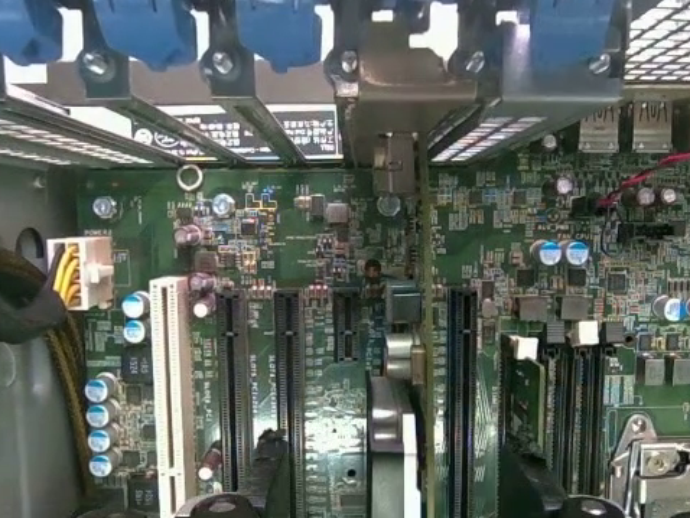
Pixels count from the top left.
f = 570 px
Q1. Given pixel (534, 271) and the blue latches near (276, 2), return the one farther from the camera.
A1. Pixel (534, 271).

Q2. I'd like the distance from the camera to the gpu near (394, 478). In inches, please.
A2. Approx. 5.3in.

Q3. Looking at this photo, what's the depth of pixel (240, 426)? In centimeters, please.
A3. Approx. 20.6cm.

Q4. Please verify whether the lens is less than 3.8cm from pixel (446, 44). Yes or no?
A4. No.

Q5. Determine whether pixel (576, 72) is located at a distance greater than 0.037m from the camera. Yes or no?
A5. Yes.

